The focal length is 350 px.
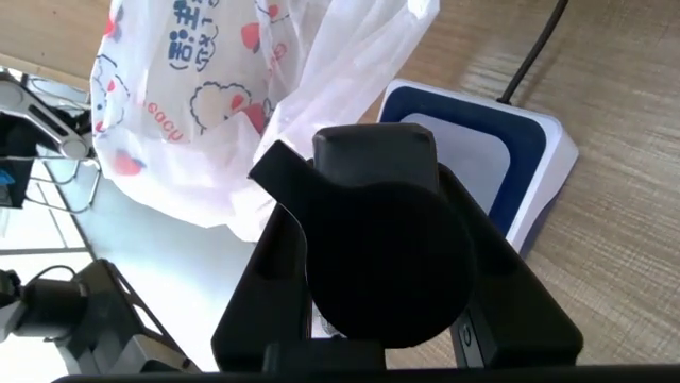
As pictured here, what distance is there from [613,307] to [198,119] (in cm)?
38.3

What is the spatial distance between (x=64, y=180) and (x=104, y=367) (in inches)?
112.32

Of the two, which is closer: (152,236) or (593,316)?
(593,316)

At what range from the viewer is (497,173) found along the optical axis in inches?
6.19

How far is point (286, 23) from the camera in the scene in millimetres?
350

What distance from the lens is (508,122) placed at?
15.5 cm

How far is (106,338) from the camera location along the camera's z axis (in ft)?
1.594

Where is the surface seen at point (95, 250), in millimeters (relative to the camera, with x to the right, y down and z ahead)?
(-1622, 414, 2285)

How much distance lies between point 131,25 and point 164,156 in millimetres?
127

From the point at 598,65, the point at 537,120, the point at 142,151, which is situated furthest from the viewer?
the point at 142,151

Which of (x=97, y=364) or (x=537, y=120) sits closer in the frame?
(x=537, y=120)

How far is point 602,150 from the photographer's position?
18.9 cm

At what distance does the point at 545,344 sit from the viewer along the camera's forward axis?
0.067 m

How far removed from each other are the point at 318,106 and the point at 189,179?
0.179 meters

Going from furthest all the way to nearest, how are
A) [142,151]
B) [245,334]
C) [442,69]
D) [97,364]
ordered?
[97,364]
[142,151]
[442,69]
[245,334]

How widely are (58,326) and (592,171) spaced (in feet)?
2.142

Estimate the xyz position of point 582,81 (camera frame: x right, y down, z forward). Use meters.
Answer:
(0.141, -0.062, 0.200)

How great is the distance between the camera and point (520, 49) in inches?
8.73

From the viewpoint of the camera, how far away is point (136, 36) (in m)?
0.286

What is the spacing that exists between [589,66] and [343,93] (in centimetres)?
14.5

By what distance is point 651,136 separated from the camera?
0.178 m

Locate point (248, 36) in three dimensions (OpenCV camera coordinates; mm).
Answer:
(-97, -160, 367)
